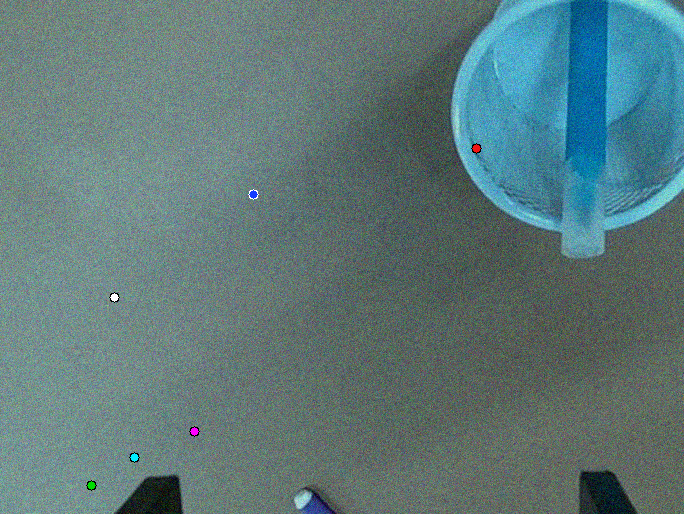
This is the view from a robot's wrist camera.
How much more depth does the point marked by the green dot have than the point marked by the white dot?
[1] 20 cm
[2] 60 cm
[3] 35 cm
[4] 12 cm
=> 4
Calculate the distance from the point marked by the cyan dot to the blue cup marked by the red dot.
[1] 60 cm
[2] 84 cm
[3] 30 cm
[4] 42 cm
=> 4
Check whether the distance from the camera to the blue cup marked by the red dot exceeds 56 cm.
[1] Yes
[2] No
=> 2
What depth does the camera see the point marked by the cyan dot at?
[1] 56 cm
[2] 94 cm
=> 1
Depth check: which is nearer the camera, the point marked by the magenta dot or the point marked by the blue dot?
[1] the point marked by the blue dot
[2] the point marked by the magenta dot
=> 1
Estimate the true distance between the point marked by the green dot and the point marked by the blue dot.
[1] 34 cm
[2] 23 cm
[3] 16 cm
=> 1
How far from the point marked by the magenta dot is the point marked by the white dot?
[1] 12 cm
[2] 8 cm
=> 1
